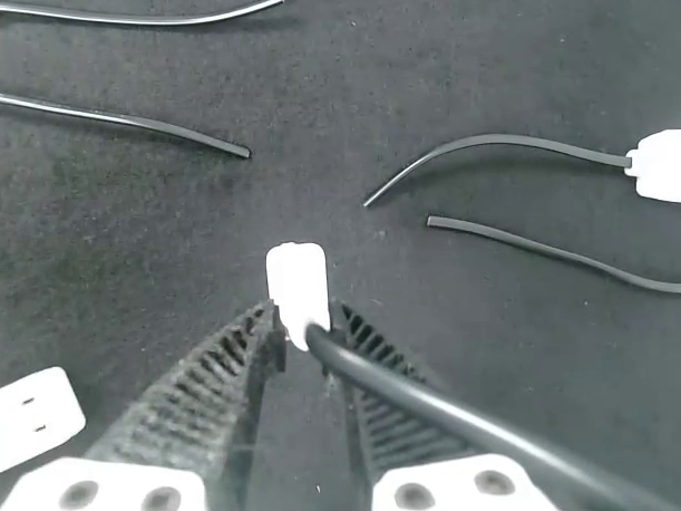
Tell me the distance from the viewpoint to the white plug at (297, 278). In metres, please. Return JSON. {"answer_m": 0.125}
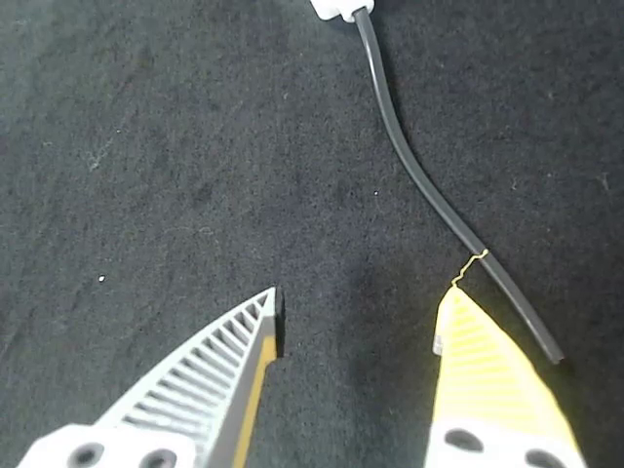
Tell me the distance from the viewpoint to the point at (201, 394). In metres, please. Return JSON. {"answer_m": 0.089}
